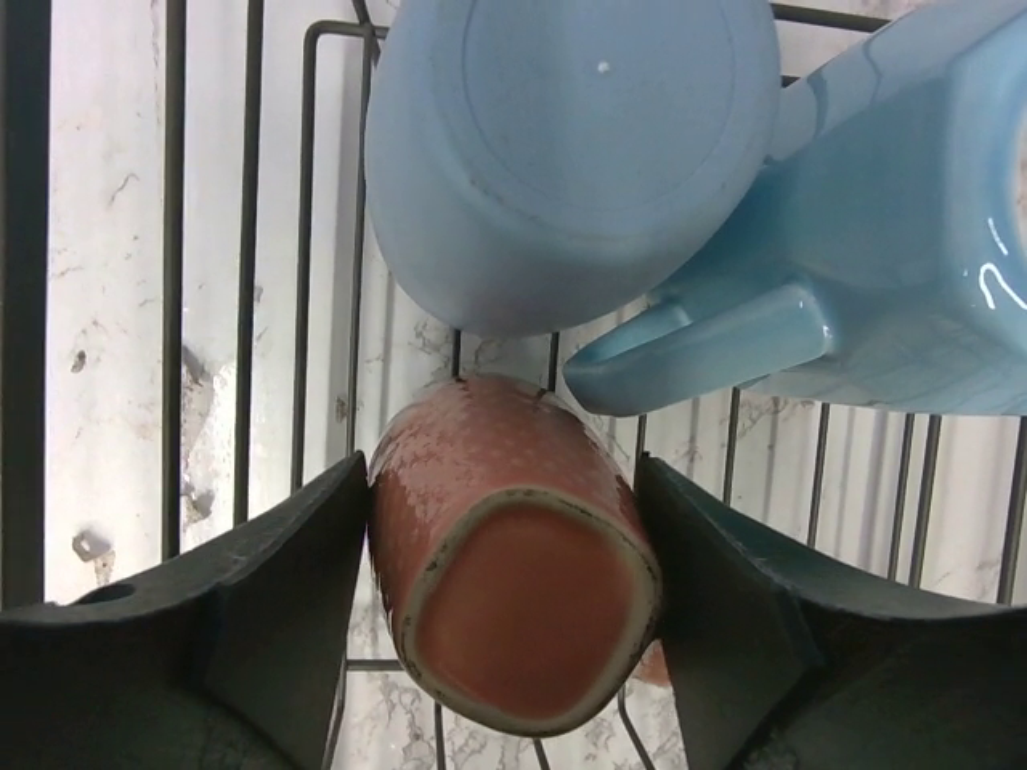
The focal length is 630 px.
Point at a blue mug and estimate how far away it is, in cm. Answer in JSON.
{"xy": [860, 281], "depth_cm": 10.1}
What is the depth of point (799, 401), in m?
0.226
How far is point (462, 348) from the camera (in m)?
0.211
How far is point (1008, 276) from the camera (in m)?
0.086
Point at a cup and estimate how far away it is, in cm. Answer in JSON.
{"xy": [515, 562], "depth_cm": 10.1}
